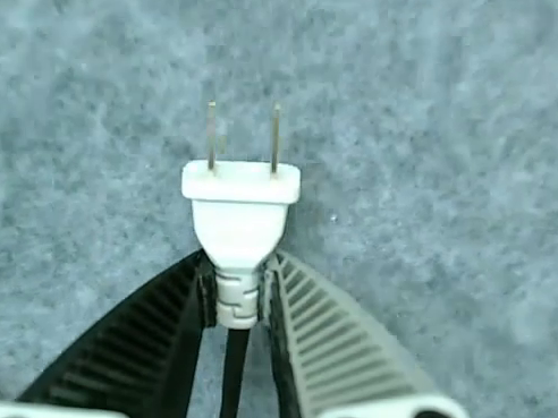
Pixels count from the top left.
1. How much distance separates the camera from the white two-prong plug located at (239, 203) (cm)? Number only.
10.9
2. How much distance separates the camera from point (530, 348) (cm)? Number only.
14.1
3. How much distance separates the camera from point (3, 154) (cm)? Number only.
11.4
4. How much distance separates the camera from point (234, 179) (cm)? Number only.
10.7
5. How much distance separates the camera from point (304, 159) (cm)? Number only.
11.6
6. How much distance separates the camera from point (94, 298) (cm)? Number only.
13.1
